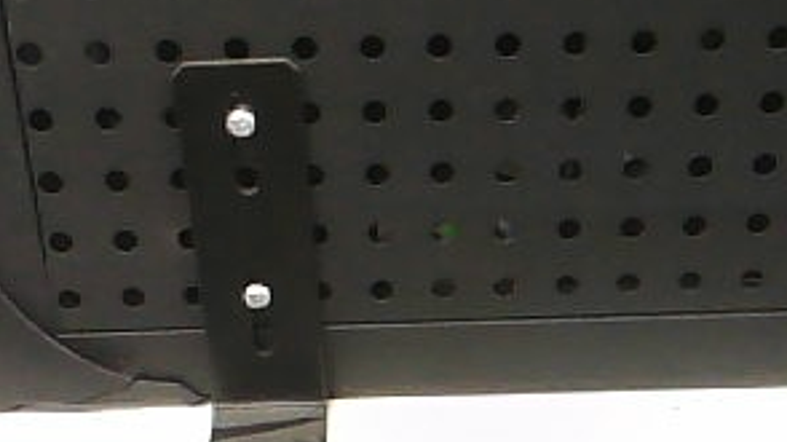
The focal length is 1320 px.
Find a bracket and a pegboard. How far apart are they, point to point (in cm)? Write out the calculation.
Bracket: pixel (242, 108), depth ≈ 31.9 cm
Pegboard: pixel (689, 17), depth ≈ 31.8 cm
Offset in the image plane ≈ 10.9 cm
Depth offset = 31.9 - 31.8 = 0.1 cm
Total distance = √(offset in the image plane² + depth offset²) = √(10.9² + 0.1²) = 10.9 cm
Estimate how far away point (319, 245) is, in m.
0.344
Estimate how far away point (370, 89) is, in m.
0.324
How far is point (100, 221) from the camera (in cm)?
33.5
